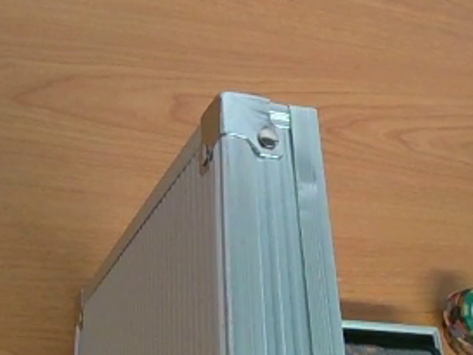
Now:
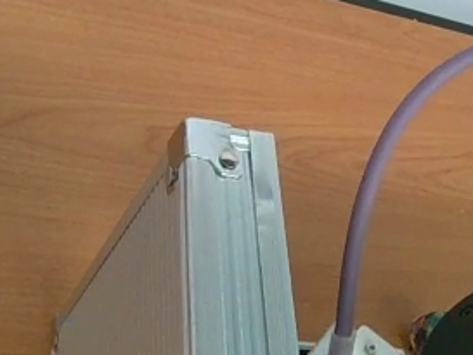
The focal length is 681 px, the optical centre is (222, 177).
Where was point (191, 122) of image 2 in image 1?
[226, 96]
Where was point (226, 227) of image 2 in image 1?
[265, 212]
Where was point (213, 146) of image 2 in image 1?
[251, 123]
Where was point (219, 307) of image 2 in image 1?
[258, 301]
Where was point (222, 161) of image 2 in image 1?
[261, 140]
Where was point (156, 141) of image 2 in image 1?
[183, 109]
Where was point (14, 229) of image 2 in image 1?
[37, 200]
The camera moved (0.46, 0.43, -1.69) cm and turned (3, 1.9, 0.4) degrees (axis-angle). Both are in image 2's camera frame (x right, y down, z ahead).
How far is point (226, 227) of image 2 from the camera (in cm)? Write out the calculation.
Same point in image 1: (265, 212)
Lens distortion: small
With the camera's turn undone = (265, 212) rotated by (-3, -1.9, -0.4) degrees = (243, 248)
Parallax in y = 248 - 227 = 21 px
Pixels from centre = 248 - 177 = 71 px
Depth = (focal length * move down - pixels from centre * move ahead) / parallax = (681 * 0.43 - 71 * (-1.69)) / 21 = (292.83 - (-119.99)) / 21 = 412.82 / 21 = 19.7 cm
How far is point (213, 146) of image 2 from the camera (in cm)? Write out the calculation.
Same point in image 1: (251, 123)
Lens distortion: small
With the camera's turn undone = (251, 123) rotated by (-3, -1.9, -0.4) degrees = (228, 159)
Parallax in x = 228 - 213 = 15 px
Pixels from centre = 228 - 222 = 6 px
Depth = (focal length * move right - pixels from centre * move ahead) / parallax = (681 * 0.46 - 6 * (-1.69)) / 15 = (313.26 - (-10.14)) / 15 = 323.4 / 15 = 21.6 cm
